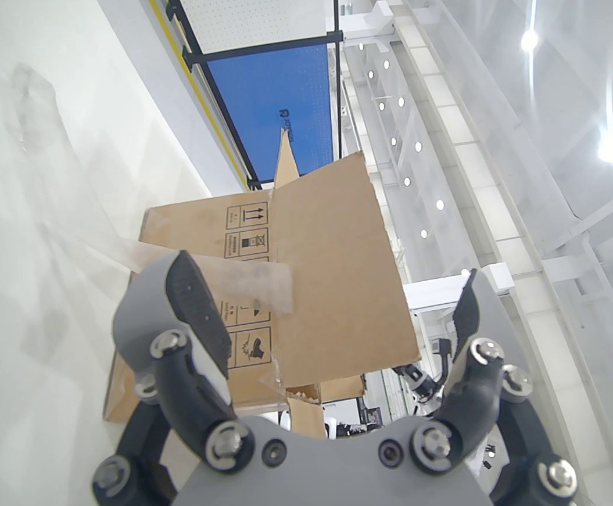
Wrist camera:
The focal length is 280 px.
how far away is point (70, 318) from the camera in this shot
approximately 235 mm

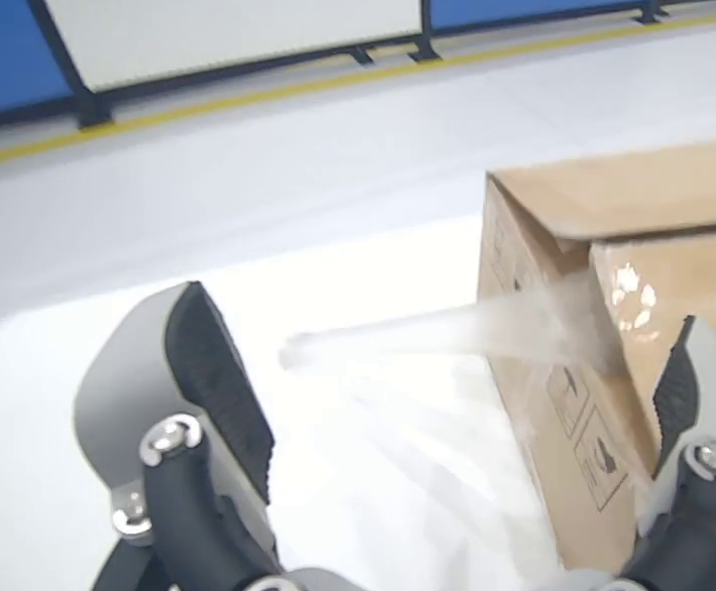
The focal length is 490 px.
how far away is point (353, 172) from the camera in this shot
approximately 1729 mm

